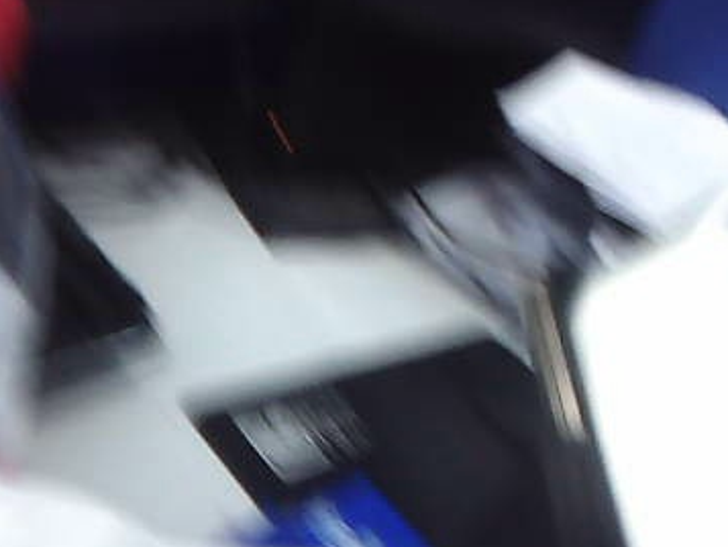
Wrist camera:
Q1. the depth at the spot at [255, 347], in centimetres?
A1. about 51.7 cm

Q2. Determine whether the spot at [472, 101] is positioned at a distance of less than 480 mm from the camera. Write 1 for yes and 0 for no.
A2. 0

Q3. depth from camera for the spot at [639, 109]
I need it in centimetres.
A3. about 68.5 cm

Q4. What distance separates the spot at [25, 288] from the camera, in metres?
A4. about 0.256 m

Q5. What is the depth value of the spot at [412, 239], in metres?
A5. about 0.686 m

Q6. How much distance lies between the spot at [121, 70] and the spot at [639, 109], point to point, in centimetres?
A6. about 38.0 cm

